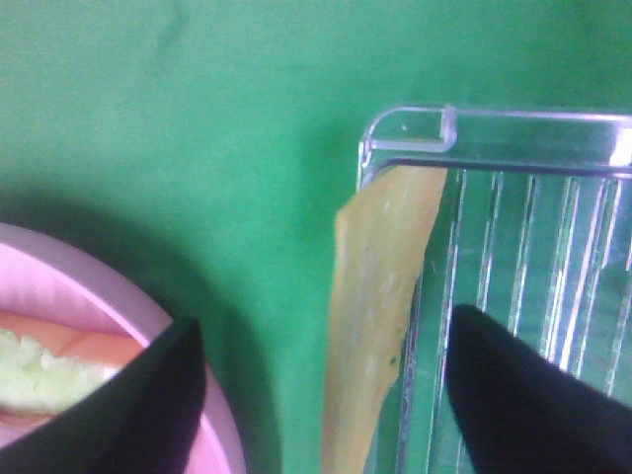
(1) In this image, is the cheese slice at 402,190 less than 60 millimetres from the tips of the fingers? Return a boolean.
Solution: True
